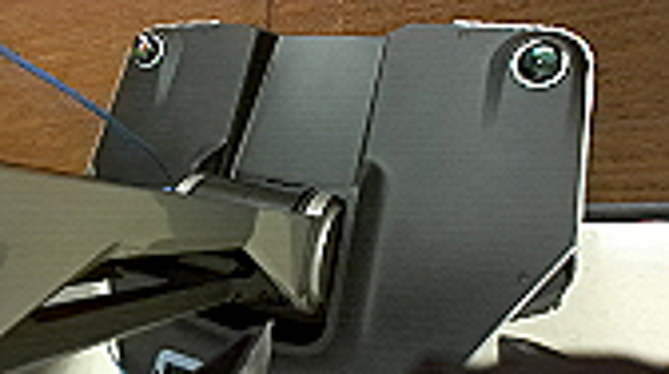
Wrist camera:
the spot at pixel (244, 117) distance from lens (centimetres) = 50
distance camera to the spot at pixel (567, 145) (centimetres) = 38
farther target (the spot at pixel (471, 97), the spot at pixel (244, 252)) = spot at pixel (471, 97)
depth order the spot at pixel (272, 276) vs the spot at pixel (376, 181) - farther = spot at pixel (376, 181)
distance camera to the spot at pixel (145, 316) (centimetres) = 19
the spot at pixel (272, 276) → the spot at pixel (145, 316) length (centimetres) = 11
